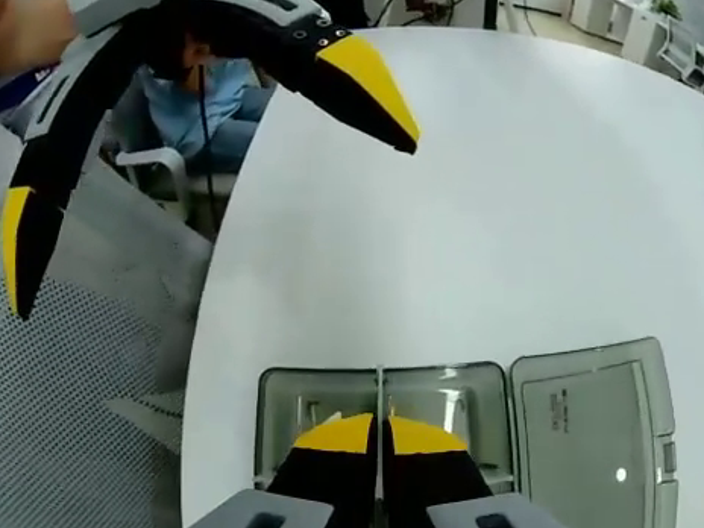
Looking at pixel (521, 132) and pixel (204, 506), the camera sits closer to pixel (204, 506).
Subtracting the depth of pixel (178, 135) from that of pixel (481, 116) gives -486 millimeters.
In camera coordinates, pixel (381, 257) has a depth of 223 millimeters.
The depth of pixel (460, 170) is 259 millimeters.
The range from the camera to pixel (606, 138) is 269 millimeters.
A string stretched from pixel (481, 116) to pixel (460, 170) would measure 101 millimeters.
